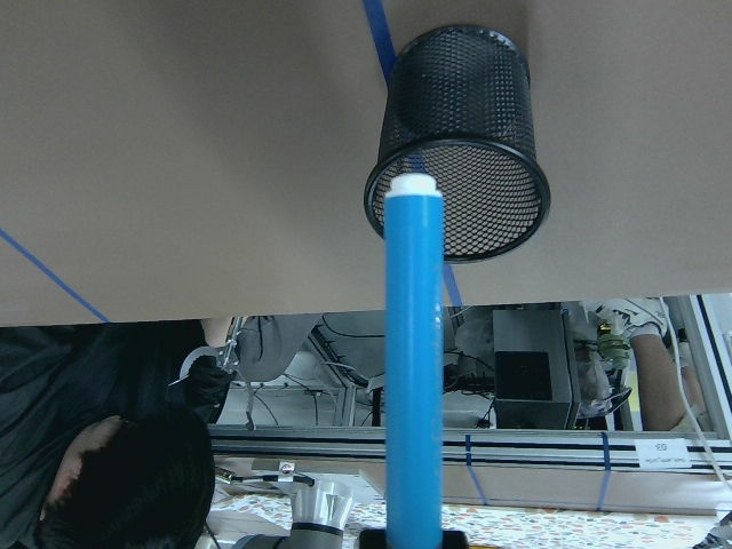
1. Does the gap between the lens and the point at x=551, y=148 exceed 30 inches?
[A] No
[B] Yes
[A]
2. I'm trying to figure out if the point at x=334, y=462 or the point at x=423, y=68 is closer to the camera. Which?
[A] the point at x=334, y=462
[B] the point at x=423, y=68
[B]
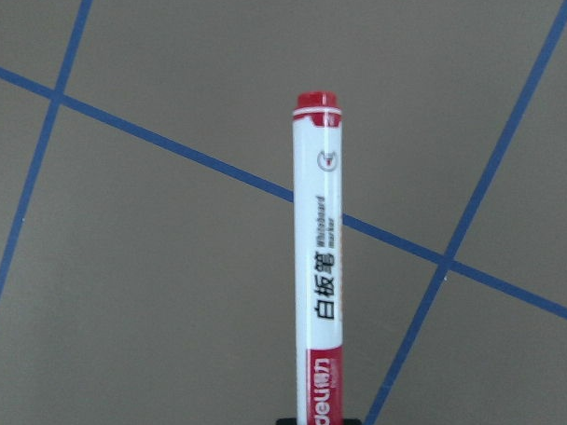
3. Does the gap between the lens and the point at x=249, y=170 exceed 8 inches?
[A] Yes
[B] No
[A]
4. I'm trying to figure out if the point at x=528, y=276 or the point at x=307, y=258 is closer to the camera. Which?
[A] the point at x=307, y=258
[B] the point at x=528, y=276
[A]
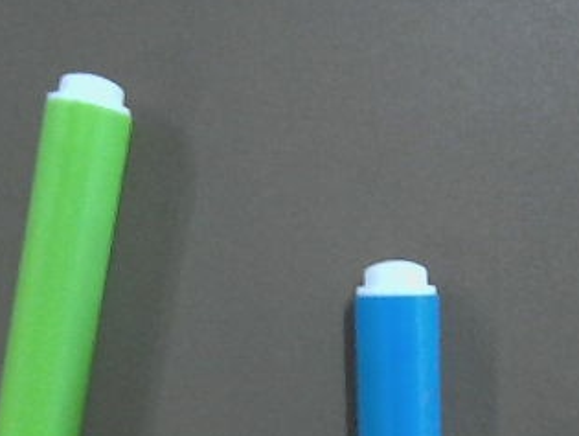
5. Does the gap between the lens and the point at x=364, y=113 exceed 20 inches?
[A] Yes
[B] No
[B]
